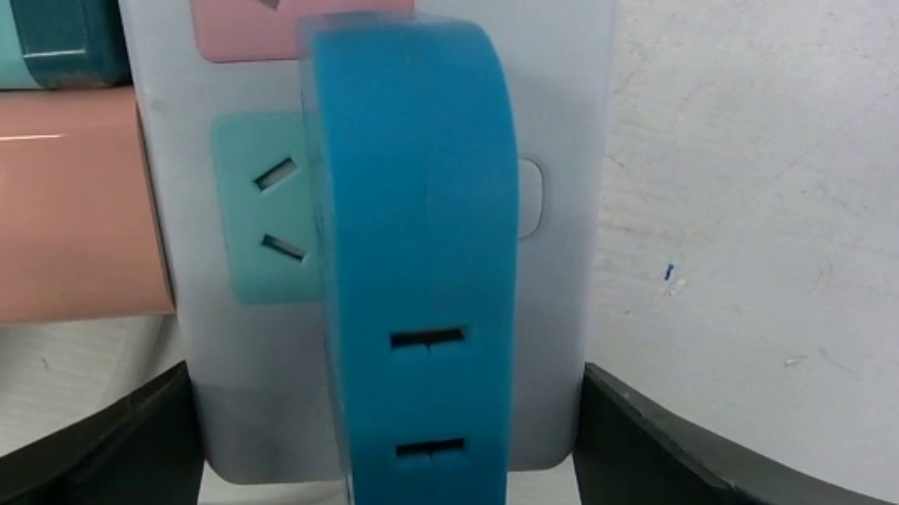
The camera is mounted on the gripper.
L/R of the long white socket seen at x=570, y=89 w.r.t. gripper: right
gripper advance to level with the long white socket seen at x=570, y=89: 0.4 in
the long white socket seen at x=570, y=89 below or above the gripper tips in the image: above
